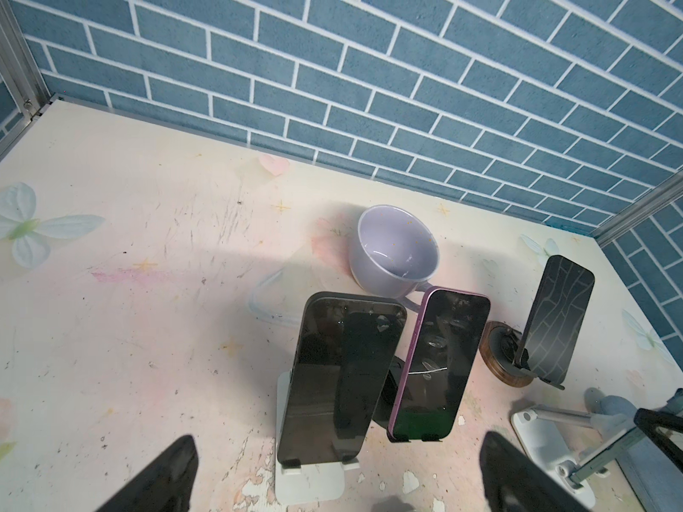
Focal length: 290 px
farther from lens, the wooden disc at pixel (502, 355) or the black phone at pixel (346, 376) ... the wooden disc
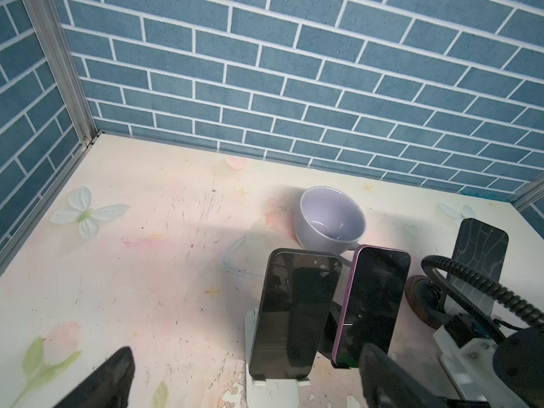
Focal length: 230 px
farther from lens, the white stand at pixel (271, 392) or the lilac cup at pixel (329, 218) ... the lilac cup
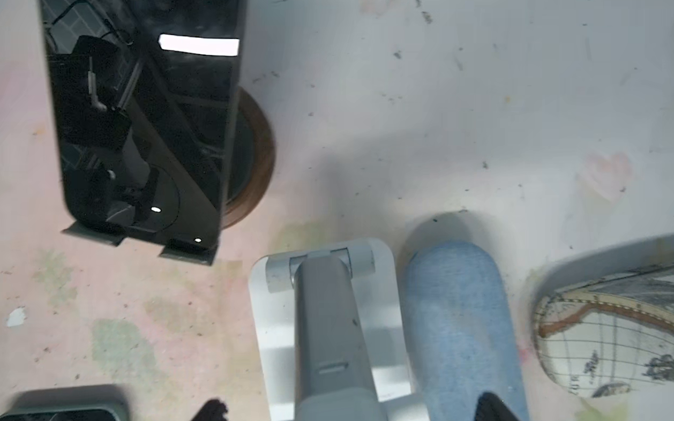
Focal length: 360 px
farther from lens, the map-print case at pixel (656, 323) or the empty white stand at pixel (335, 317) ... the map-print case
